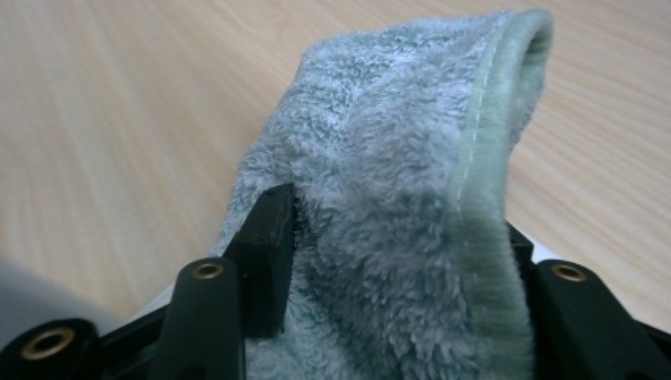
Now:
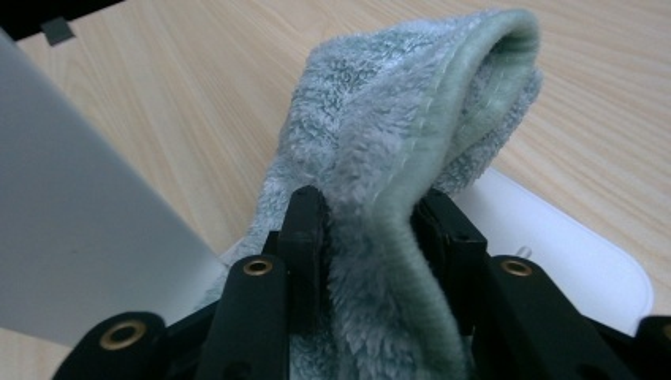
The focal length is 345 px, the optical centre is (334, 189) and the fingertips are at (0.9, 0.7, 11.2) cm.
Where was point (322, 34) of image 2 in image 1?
[278, 31]
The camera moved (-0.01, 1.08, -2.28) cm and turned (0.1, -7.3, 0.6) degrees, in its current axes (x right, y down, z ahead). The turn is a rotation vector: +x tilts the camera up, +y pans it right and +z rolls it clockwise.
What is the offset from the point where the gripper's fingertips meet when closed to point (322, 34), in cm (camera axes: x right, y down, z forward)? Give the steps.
Match in image 1: (278, 31)
Lens distortion: small
Corrected for the turn = (278, 31) rotated by (-0.1, 7.3, -0.6) degrees = (321, 34)
Disparity in x = 321 - 322 = -1 px, too small to triangulate
Estimated depth ≈ 24.9 cm
Right of the camera = (x - centre x) · depth / focal length = (322 - 334) · 24.9 / 345 = -0.9 cm
Down from the camera = (y - centre y) · depth / focal length = (34 - 189) · 24.9 / 345 = -11.2 cm
Offset = (right, down, depth) - fingertips = (-0.9, -11.2, 24.9) - (0.9, 0.7, 11.2) = (-1.8, -11.9, 13.7) cm
Between the fingers? no
